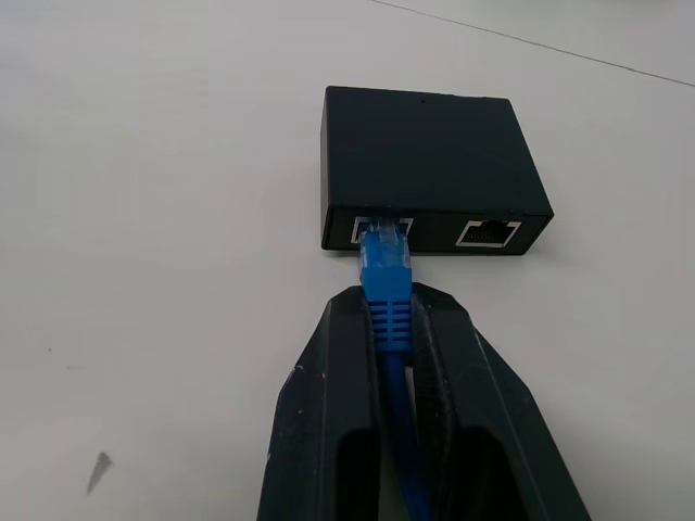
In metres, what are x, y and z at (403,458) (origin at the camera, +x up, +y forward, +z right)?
(-0.035, 0.075, 0.011)

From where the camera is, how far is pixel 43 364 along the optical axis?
95 mm

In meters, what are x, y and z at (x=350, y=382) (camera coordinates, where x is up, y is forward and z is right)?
(-0.018, 0.063, 0.001)

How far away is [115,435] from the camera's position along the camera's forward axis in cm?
8.7

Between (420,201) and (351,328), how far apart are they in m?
0.042

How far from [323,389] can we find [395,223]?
5.3 cm

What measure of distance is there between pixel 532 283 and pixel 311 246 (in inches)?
2.36

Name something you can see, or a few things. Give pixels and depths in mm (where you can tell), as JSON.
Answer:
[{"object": "blue Ethernet cable", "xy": [386, 266]}, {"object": "small black box", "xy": [429, 163], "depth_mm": 112}]

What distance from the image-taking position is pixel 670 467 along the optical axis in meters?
0.090

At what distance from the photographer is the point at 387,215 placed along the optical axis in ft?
0.338

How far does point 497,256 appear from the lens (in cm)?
11.8

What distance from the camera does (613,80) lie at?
187 millimetres

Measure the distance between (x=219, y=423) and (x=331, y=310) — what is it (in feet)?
0.112

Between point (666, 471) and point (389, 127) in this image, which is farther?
point (389, 127)

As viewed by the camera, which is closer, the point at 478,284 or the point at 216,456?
the point at 216,456

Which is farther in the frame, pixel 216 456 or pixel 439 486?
pixel 216 456

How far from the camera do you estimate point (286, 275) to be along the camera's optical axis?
11.2cm

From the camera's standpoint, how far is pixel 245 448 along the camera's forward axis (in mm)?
85
